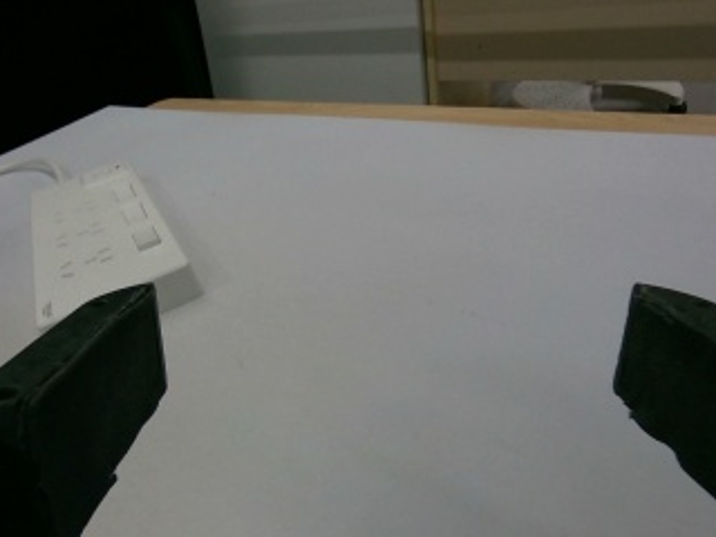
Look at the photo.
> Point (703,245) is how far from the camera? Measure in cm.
25.7
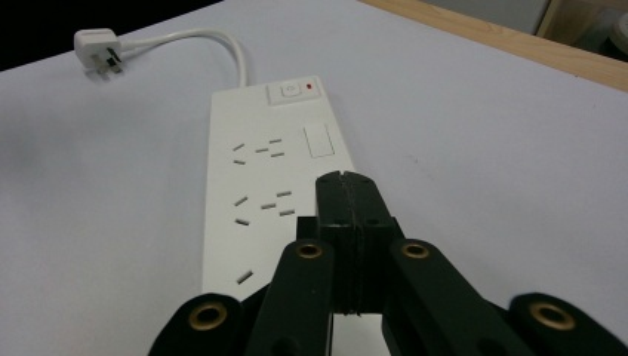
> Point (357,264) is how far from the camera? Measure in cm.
7.7
